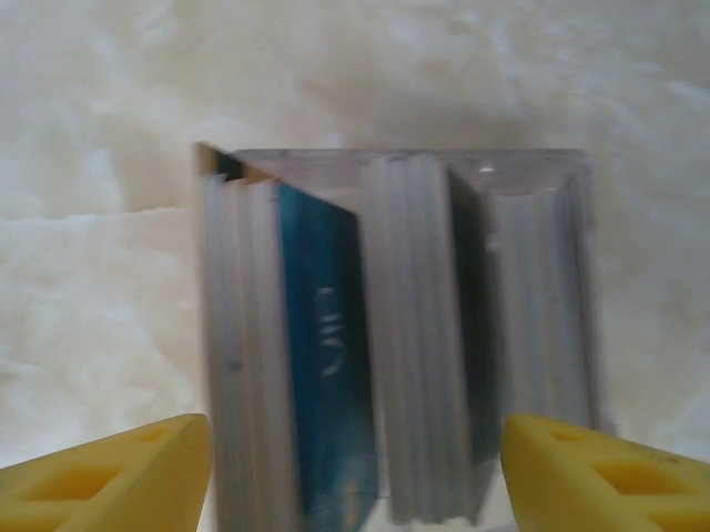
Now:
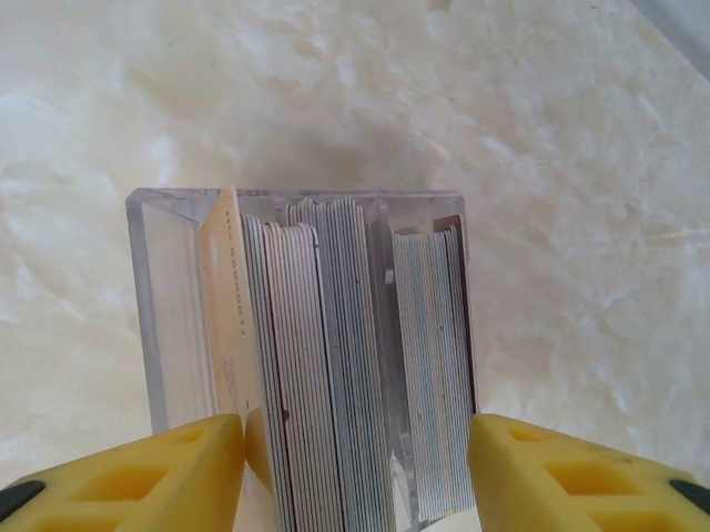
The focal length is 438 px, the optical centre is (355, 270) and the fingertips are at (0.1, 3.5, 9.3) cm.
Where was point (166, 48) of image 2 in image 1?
[329, 54]
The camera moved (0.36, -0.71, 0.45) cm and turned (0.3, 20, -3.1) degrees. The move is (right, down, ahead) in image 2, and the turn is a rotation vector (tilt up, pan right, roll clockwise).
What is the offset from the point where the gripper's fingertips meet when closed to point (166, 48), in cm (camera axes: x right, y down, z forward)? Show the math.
In image 1: (329, 54)
Lens distortion: small
Corrected for the turn = (329, 54) rotated by (-0.3, -20, 3.1) degrees = (179, 34)
Shift in y = 34 - 48 = -14 px
Pixels from centre = 34 - 270 = -236 px
Depth = (focal length * move down - pixels from centre * move ahead) / shift = (438 * (-0.71) - (-236) * 0.45) / (-14) = (-310.98 - (-106.2)) / (-14) = -204.78 / (-14) = 14.6 cm
Right of the camera = (x - centre x) * depth / focal length = (166 - 355) * 14.6 / 438 = -6.3 cm
Down from the camera = (y - centre y) * depth / focal length = (48 - 270) * 14.6 / 438 = -7.4 cm
Offset = (right, down, depth) - fingertips = (-6.3, -7.4, 14.6) - (0.1, 3.5, 9.3) = (-6.4, -10.9, 5.3) cm
Between the fingers? no
